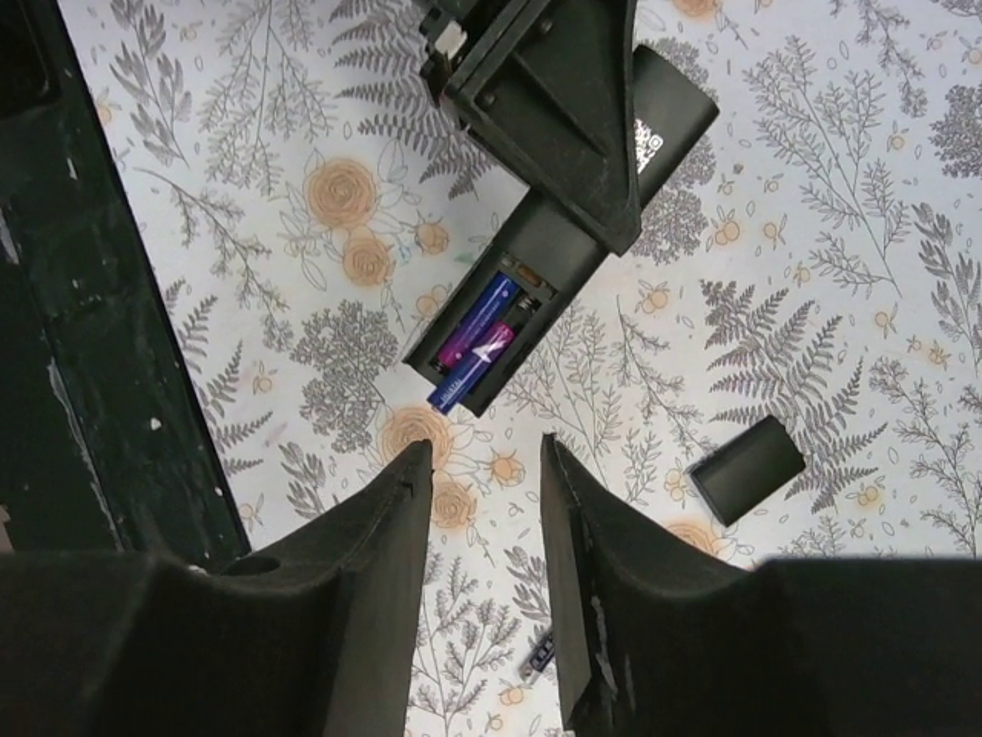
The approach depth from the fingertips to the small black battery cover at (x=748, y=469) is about 103 millimetres.
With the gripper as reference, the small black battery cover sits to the right.
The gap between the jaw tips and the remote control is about 106 millimetres.
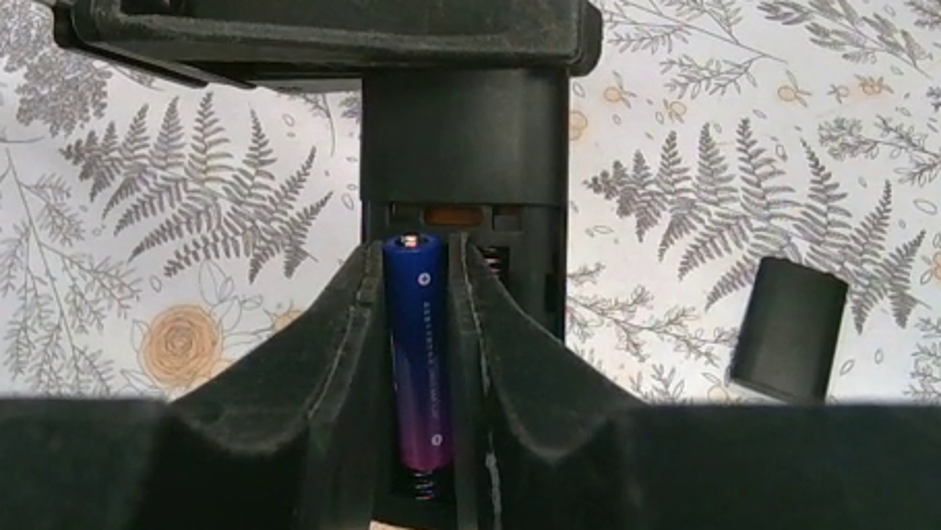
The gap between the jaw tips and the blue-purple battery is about 21 millimetres.
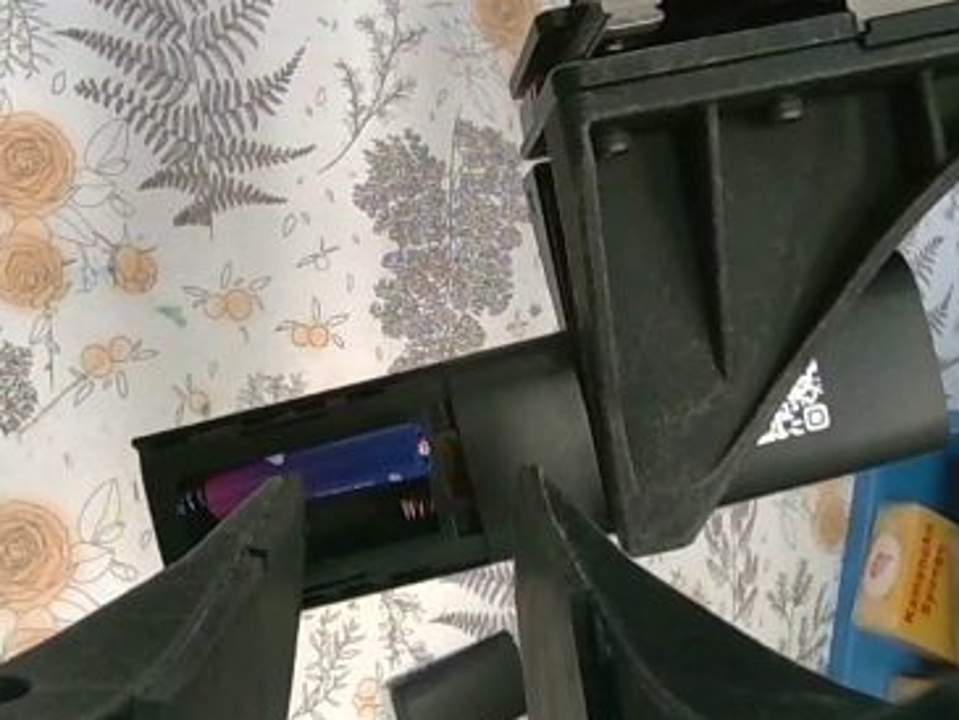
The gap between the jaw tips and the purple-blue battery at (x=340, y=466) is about 41 millimetres.
